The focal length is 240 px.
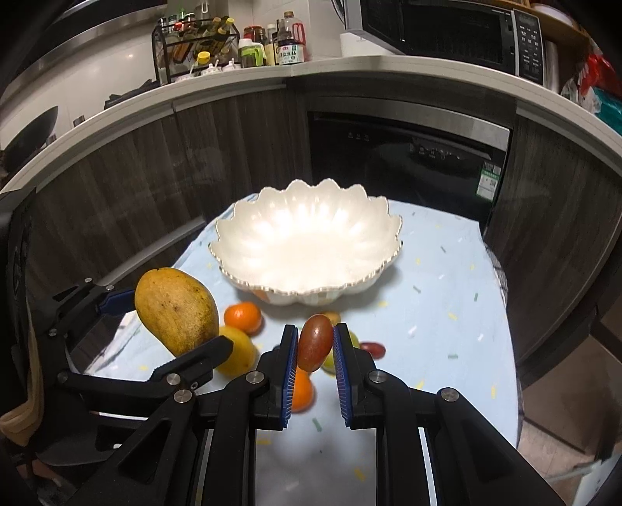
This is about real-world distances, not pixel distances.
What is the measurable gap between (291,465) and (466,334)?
249 mm

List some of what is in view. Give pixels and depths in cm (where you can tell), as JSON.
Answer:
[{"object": "small dark red fruit", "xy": [372, 349]}, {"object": "pale blue cloth", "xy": [428, 350], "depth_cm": 24.6}, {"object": "date", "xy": [315, 343], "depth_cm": 11.0}, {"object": "yellow fruit", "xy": [237, 350]}]

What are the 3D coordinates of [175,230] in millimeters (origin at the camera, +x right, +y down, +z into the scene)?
(-386, -106, 581)

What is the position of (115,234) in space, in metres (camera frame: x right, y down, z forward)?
(-0.502, -0.085, 0.447)

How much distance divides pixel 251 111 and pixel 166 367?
0.69 m

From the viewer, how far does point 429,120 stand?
0.41 metres

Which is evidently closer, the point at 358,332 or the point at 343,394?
the point at 343,394

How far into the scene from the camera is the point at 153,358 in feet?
0.83

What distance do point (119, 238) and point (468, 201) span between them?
0.86 metres

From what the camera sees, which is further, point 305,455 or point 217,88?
point 217,88

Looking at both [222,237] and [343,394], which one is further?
[222,237]

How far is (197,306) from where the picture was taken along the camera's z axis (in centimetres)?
12.5

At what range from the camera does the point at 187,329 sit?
116mm

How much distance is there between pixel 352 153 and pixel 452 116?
32.0 centimetres

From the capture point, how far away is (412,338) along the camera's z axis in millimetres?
261

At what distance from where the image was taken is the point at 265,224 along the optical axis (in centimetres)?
42.3

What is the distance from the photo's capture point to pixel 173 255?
605mm

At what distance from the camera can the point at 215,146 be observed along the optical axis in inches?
21.51
